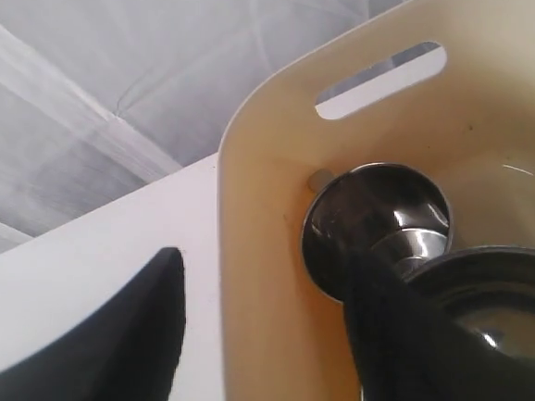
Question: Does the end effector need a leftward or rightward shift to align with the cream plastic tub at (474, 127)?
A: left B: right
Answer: B: right

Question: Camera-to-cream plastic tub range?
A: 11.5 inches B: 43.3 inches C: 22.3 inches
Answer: A: 11.5 inches

